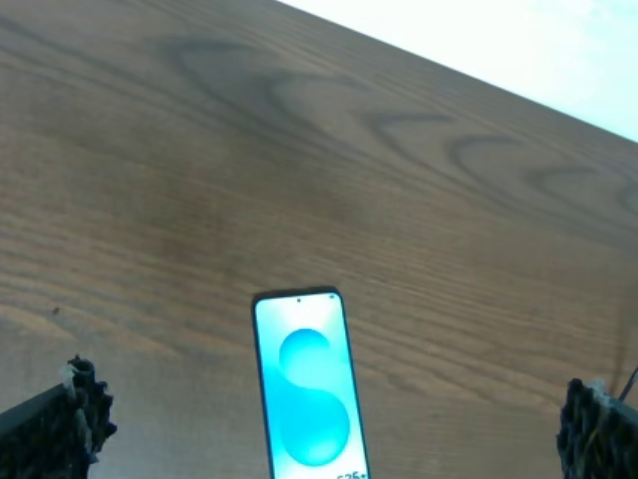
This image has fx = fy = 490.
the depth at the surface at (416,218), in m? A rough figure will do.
0.46 m.

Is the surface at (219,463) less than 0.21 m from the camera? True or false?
False.

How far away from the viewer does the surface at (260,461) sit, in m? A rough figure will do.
0.35 m.

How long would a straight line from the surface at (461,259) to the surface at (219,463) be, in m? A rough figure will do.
0.28 m.

